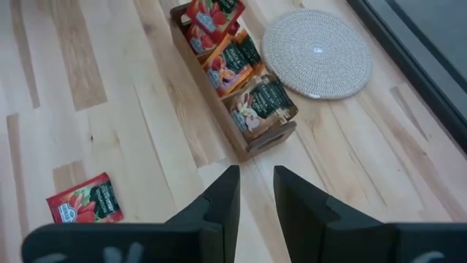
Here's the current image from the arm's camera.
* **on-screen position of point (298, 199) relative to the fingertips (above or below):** below
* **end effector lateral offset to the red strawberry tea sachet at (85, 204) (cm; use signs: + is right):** -19.8
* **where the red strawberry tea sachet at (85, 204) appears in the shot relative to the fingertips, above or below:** below
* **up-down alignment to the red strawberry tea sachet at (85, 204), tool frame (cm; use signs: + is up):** -13.2
